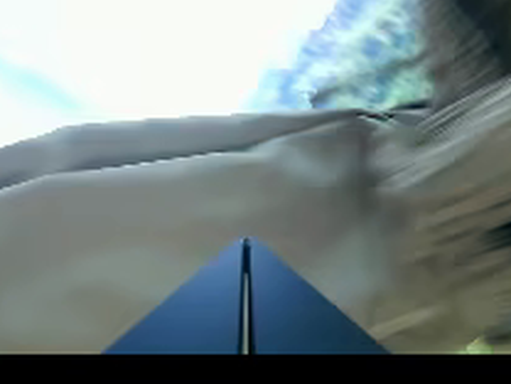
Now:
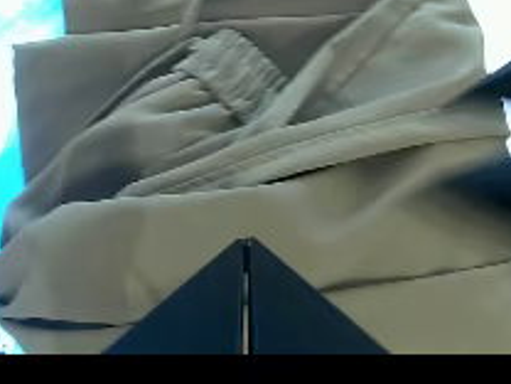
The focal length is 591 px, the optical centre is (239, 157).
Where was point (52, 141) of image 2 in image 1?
out of view
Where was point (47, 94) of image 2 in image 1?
out of view
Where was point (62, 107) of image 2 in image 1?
out of view
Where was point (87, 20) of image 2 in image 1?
out of view
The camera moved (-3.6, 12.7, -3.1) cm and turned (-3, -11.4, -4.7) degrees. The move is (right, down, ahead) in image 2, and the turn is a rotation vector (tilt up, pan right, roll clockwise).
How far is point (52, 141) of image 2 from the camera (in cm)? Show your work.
Match in image 1: out of view, so can't triangulate
Depth ≈ 40.3 cm
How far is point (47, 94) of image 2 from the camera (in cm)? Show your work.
Match in image 1: out of view, so can't triangulate
Depth ≈ 40.5 cm
